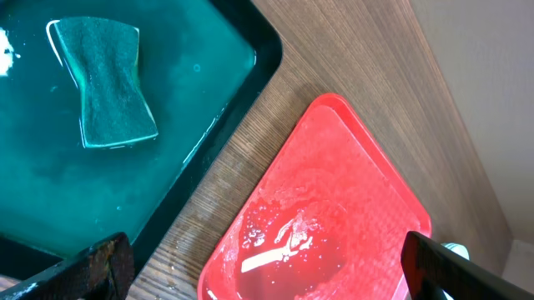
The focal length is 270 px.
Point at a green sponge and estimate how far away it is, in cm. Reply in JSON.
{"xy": [98, 41], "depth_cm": 18.7}
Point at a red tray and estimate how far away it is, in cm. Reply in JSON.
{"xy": [310, 245], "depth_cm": 36.2}
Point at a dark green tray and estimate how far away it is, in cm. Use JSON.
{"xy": [25, 261], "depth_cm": 18.8}
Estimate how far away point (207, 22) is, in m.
0.255
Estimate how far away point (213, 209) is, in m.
0.282
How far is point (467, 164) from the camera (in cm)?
62.5
